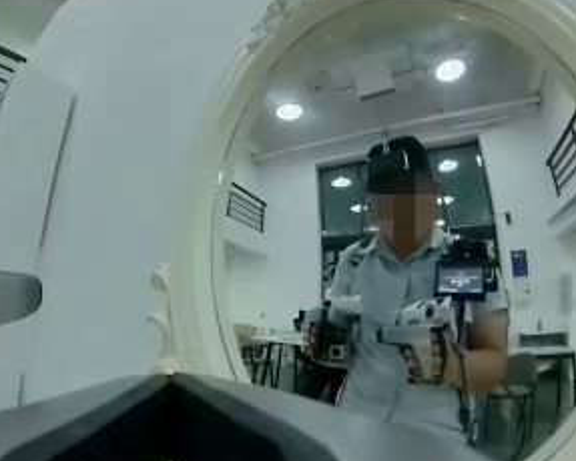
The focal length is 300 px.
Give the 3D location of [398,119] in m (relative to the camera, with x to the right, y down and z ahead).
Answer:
(0.135, -0.127, 0.362)

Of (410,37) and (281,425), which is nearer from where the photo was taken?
(281,425)

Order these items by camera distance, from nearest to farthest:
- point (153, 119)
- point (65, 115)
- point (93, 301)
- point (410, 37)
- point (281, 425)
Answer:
point (281, 425) → point (410, 37) → point (93, 301) → point (153, 119) → point (65, 115)

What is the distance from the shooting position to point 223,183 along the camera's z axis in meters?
0.405

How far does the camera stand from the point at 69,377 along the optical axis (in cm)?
50.7

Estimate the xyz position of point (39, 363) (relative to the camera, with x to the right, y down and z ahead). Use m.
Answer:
(-0.628, 0.378, 0.576)

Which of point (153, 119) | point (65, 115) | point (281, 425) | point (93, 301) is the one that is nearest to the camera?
point (281, 425)

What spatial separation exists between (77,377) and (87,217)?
0.406 metres

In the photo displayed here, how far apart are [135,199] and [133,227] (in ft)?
0.220

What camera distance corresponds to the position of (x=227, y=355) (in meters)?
0.347

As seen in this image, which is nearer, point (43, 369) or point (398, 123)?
point (398, 123)

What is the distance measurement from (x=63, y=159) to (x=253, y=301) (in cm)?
93.1

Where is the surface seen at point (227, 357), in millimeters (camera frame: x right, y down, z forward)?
(-65, 154, 345)

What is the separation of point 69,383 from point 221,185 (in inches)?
22.08

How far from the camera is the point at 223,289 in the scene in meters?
0.378

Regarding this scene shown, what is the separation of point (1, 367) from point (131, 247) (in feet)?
1.979

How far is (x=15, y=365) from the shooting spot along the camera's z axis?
0.588m

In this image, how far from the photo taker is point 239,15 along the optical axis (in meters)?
0.561

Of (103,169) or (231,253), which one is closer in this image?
(231,253)

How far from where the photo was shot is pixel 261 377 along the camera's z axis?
0.332 m

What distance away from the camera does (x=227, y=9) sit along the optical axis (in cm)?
58.8

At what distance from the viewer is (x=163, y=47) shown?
695mm

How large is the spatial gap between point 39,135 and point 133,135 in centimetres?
46.6
